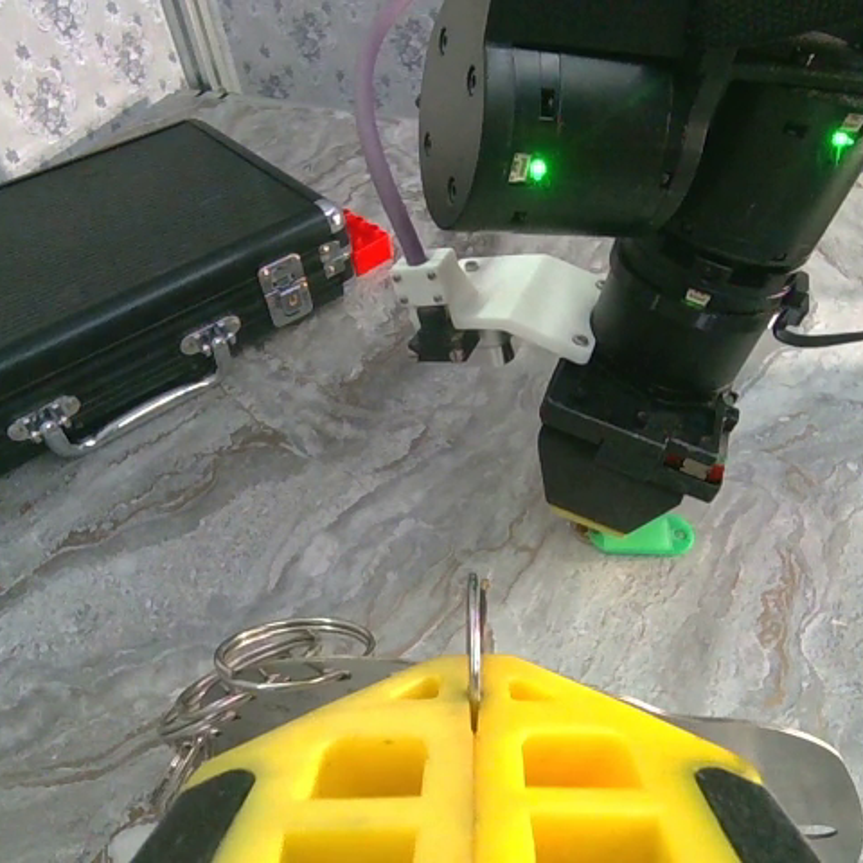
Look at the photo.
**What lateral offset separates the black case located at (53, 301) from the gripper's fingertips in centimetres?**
left 21.6

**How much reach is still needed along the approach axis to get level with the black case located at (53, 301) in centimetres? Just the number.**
28.7

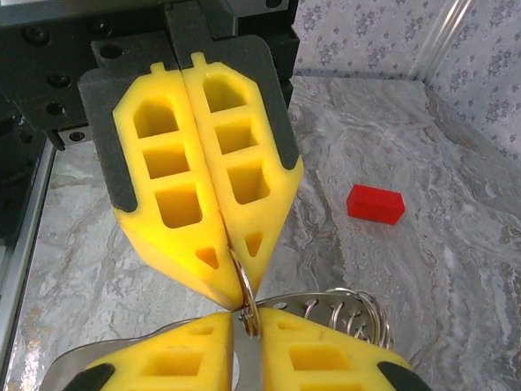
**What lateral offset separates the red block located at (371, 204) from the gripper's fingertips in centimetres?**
right 15.2

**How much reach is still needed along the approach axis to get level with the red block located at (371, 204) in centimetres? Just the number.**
29.3

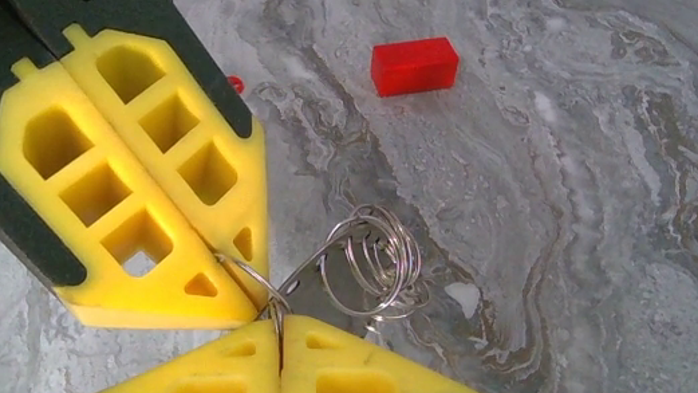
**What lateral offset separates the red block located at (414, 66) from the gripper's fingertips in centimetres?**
right 10.5

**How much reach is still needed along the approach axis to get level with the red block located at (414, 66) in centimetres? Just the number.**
31.2

